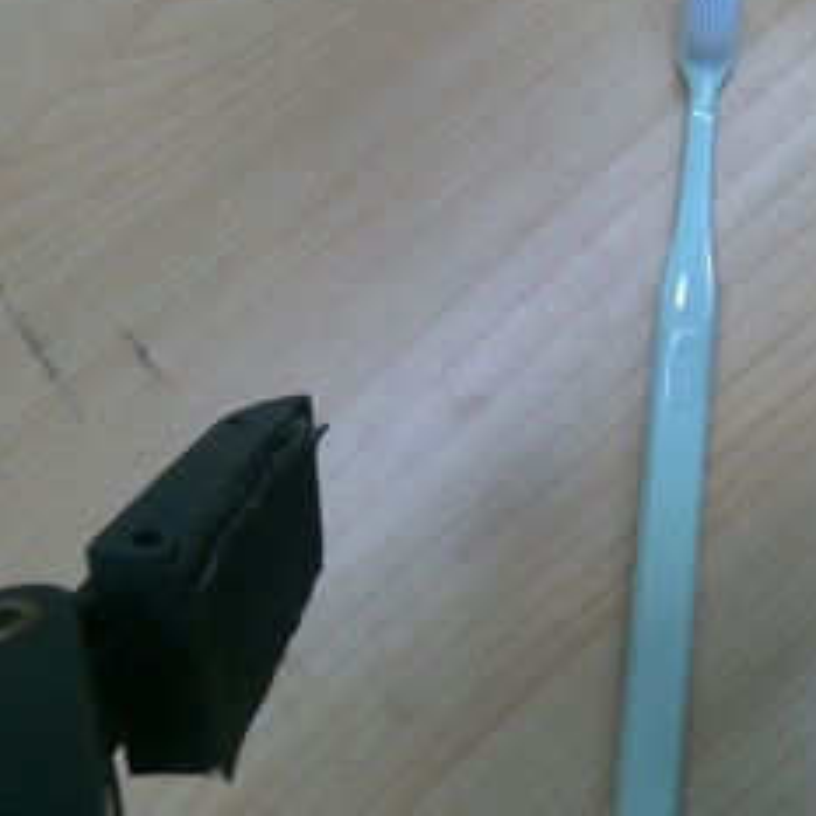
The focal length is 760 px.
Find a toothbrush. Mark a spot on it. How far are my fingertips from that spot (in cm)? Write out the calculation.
Where the fingertips would meet: pixel (580, 439), depth ≈ 11.2 cm
Toothbrush: pixel (677, 446), depth ≈ 15.8 cm
Ahead = object depth - fingertip depth = 15.8 - 11.2 = 4.6 cm
Right of the fingertips ≈ 2.5 cm
Down from the fingertips ≈ 0.4 cm
Distance = sqrt(ahead^2 + right^2 + down^2) = sqrt(4.6^2 + 2.5^2 + 0.4^2) = 5.3 cm
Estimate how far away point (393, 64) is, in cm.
17.7
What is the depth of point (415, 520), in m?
0.167
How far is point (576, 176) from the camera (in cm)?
17.0
